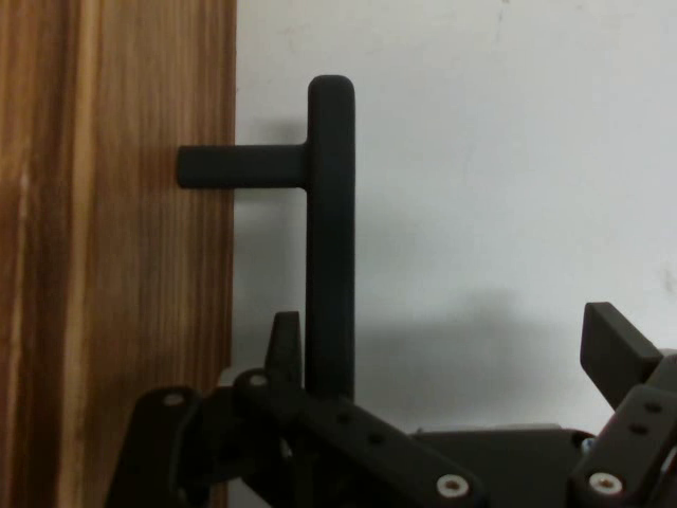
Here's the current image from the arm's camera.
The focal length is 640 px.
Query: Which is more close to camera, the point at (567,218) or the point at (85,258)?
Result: The point at (85,258)
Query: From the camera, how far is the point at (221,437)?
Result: 0.129 metres
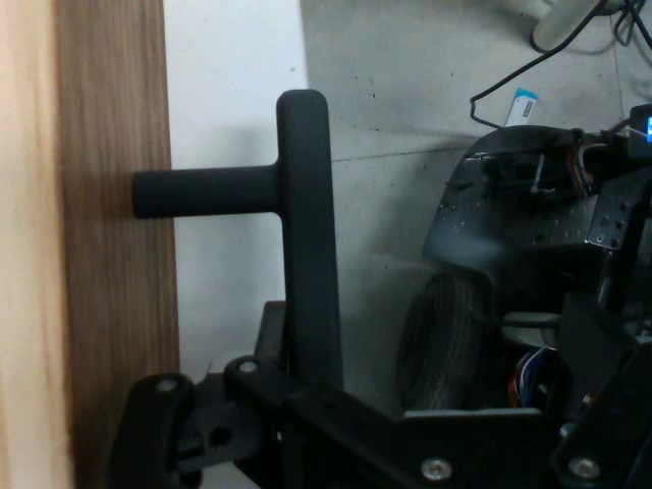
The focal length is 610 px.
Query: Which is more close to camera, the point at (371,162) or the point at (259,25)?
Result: The point at (259,25)
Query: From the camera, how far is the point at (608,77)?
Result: 0.808 metres
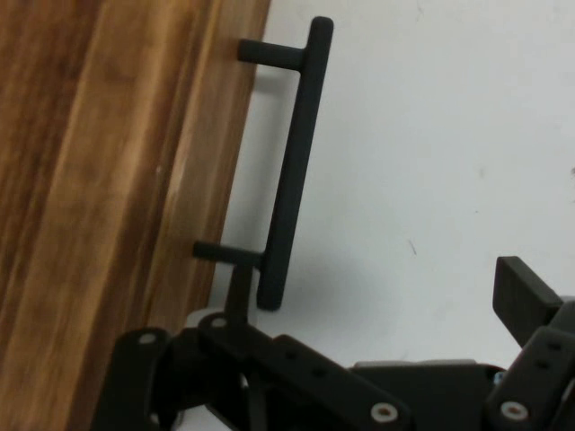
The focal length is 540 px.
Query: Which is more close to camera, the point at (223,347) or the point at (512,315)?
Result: The point at (223,347)
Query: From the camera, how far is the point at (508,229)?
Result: 0.351 metres
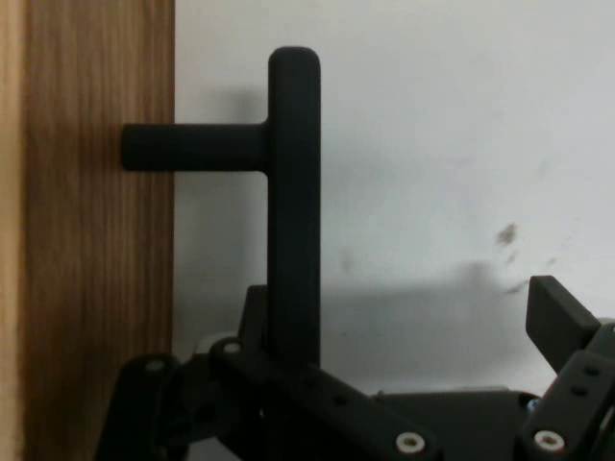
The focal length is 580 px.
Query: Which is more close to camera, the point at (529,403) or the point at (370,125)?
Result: The point at (529,403)
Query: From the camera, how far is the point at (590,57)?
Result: 0.215 metres
